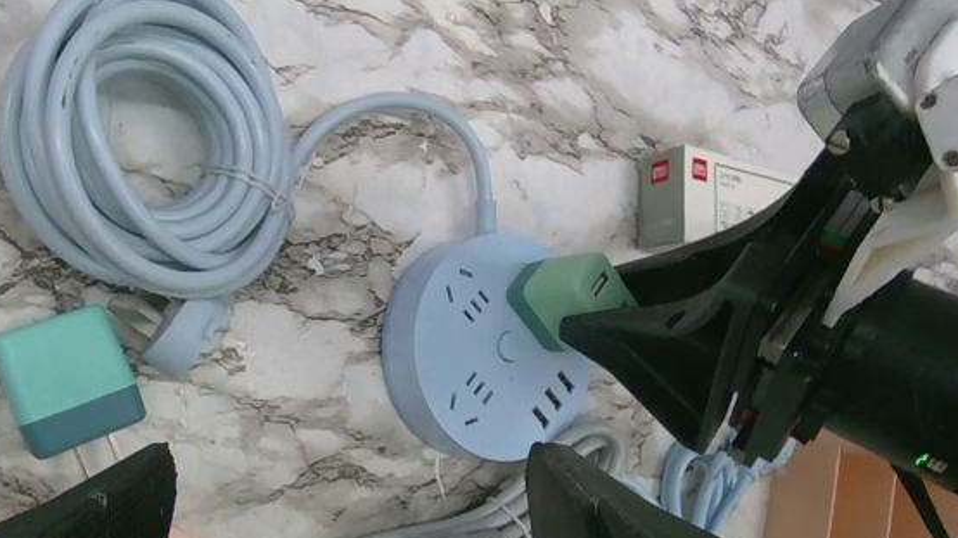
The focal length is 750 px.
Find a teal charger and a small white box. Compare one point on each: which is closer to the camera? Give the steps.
Teal charger: pixel (61, 365), depth ~ 25.9 cm
Small white box: pixel (702, 191), depth ~ 42.1 cm
Comparison: 25.9 < 42.1
Closer to the camera: teal charger
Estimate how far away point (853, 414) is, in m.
0.24
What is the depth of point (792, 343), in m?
0.22
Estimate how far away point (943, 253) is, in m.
0.64
